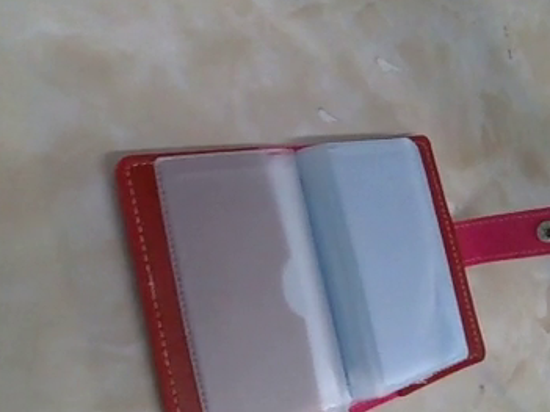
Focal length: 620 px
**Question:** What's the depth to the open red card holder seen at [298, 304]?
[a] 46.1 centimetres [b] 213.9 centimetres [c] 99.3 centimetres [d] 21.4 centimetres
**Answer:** d

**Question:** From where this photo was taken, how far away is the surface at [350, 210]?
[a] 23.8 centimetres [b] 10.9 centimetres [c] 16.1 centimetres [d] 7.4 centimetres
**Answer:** a

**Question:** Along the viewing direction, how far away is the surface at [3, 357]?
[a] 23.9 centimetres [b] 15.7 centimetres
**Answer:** b

